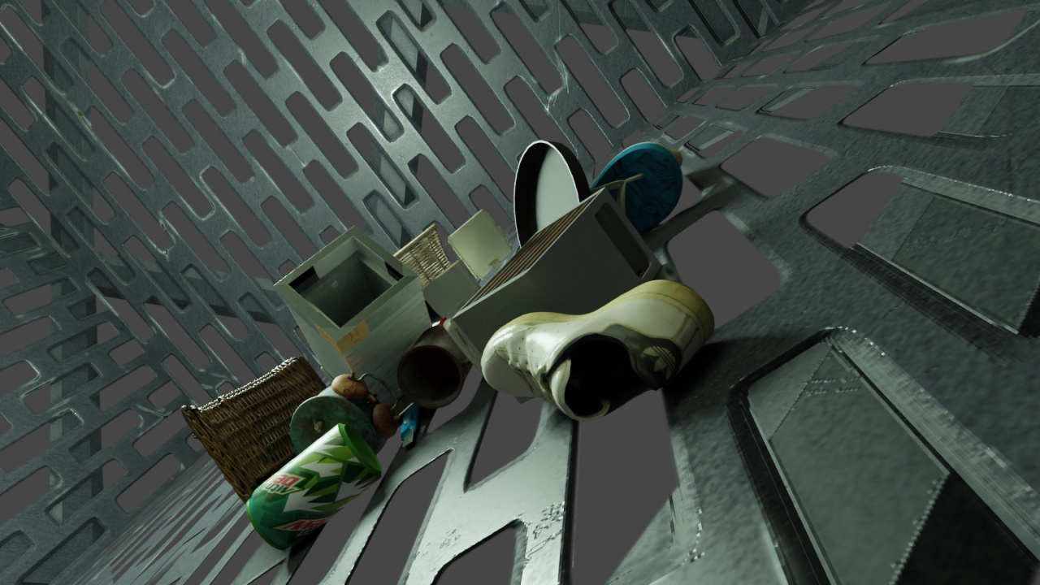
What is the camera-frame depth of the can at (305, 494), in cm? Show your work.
Edges: (257, 532), (368, 445)
True span parallel to the image plane ≈ 16.8 cm
Span in the image = √((368 − 257)² + (532 − 445)²) = 141 px
Focal length ≈ 750 px
Distance = focal length × true span / span in the image = 750 × 16.8 / 141 = 89.4 cm
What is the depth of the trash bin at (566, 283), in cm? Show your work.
Edges: (461, 350), (634, 228)
True span parallel to the image plane ≈ 23.3 cm
Span in the image = √((634 − 461)² + (350 − 228)²) = 212 px
Distance = focal length × true span / span in the image = 750 × 23.3 / 212 = 82.4 cm
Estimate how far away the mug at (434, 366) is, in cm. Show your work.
Edges: (413, 345), (453, 401)
True span parallel to the image plane ≈ 9.5 cm
Span in the image = √((453 − 413)² + (401 − 345)²) = 69 px
Distance = focal length × true span / span in the image = 750 × 9.5 / 69 = 103.3 cm
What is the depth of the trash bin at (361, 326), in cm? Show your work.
Edges: (299, 265), (398, 401)
True span parallel to the image plane ≈ 25.0 cm
Span in the image = √((398 − 299)² + (401 − 265)²) = 168 px
Distance = focal length × true span / span in the image = 750 × 25.0 / 168 = 111.6 cm
